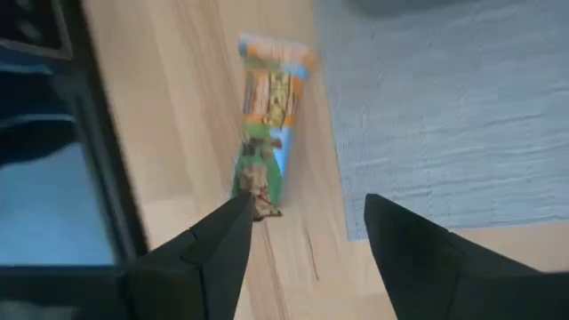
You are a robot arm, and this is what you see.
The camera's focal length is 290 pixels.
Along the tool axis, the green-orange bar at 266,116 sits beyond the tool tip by 7 cm.
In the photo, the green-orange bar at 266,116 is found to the left of the gripper.
